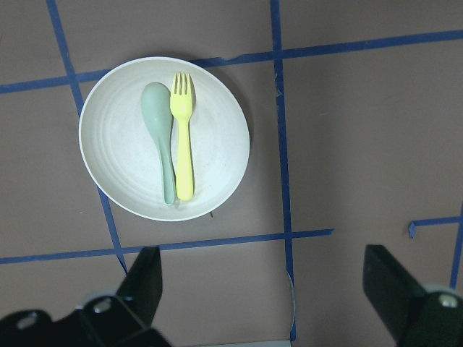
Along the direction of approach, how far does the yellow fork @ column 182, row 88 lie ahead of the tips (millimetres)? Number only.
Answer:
246
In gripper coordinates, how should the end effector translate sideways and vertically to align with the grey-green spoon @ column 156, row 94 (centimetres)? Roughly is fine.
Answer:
left: 11 and up: 8
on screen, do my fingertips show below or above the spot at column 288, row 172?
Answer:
below
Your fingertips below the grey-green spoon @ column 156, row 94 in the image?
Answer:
yes
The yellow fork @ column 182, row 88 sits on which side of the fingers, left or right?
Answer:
left
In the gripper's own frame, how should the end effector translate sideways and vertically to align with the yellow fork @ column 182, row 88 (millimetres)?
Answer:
left: 79 and up: 85
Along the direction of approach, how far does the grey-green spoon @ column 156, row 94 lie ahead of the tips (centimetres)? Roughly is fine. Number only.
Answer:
25
